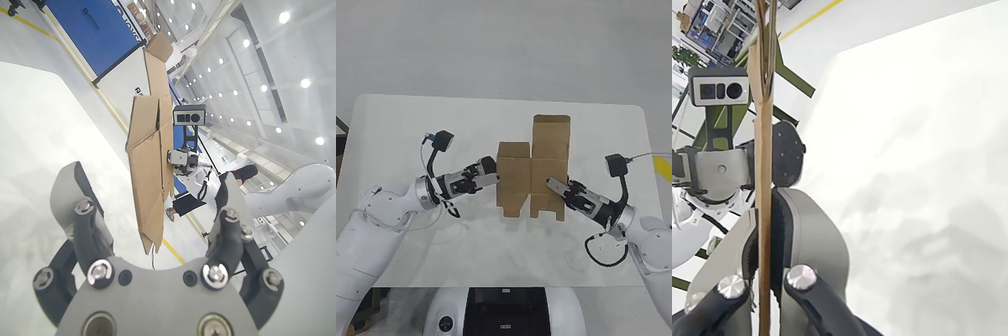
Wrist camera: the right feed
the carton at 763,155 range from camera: 10.0 centimeters
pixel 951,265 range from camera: 30.2 centimeters
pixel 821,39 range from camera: 254.0 centimeters
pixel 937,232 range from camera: 33.1 centimeters
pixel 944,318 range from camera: 27.9 centimeters
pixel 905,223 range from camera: 36.9 centimeters
